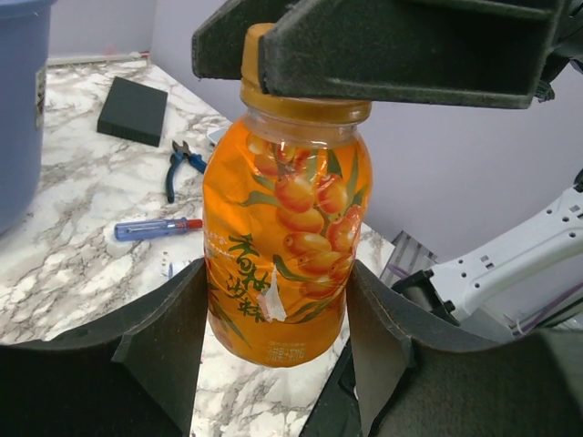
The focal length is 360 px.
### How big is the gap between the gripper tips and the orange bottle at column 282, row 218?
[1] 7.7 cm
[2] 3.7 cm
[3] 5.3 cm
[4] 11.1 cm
3

